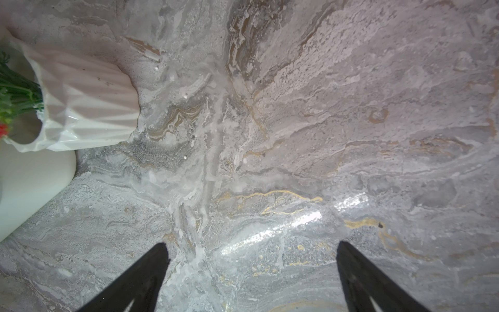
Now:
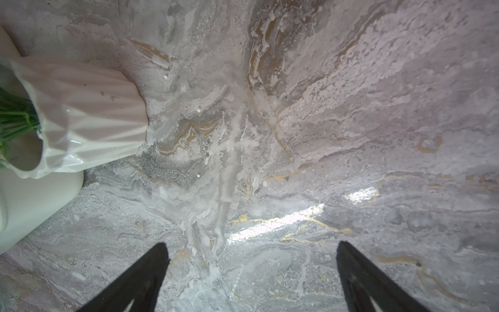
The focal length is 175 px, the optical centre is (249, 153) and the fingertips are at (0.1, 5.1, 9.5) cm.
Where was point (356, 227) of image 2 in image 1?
[325, 195]
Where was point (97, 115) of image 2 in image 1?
[93, 96]
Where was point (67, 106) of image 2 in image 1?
[67, 86]
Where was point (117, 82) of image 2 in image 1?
[112, 71]
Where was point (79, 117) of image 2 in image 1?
[77, 96]
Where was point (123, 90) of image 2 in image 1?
[118, 78]
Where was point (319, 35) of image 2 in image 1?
[285, 28]
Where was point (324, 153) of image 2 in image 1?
[294, 128]
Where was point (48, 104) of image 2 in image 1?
[51, 81]
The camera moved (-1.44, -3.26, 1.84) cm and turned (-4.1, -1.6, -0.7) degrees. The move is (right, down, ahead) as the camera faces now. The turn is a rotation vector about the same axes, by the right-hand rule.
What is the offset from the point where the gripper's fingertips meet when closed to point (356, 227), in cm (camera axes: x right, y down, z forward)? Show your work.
Match in image 1: (325, 195)
Lens distortion: small
Without the rotation = (325, 195) rotated by (4.1, 1.6, 0.7) degrees = (329, 183)
Shift in y = 183 − 227 = -44 px
Pixels from centre = 183 − 153 = 30 px
Depth = (focal length × move down − pixels from centre × move ahead) ÷ shift = (175 × (-3.26) − 30 × 1.84) ÷ (-44) = (-570.5 − 55.2) ÷ (-44) = -625.7 ÷ (-44) = 14.2 cm
Right of the camera ≈ 8.7 cm
Down from the camera ≈ 5.6 cm
From the fingertips = (right, down, depth) − fingertips = (8.7, 5.6, 14.2) − (0.1, 5.1, 9.5) = (8.6, 0.5, 4.7) cm
Would the fingertips close on that exact spot? no
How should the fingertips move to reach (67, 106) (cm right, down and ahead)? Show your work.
Match in image 1: (67, 86)
Lens distortion: small
Without the rotation = (67, 86) rotated by (4.1, 1.6, 0.7) degrees = (72, 71)
Shift in y = 71 − 106 = -35 px
Pixels from centre = 71 − 153 = -82 px
Depth = (focal length × move down − pixels from centre × move ahead) ÷ shift = (175 × (-3.26) − (-82) × 1.84) ÷ (-35) = (-570.5 − (-150.88)) ÷ (-35) = -419.62 ÷ (-35) = 12.0 cm
Right of the camera ≈ -12.5 cm
Down from the camera ≈ -3.0 cm
From the fingertips = (right, down, depth) − fingertips = (-12.5, -3.0, 12.0) − (0.1, 5.1, 9.5) = (-12.6, -8.1, 2.5) cm
Would the fingertips close on that exact spot? no
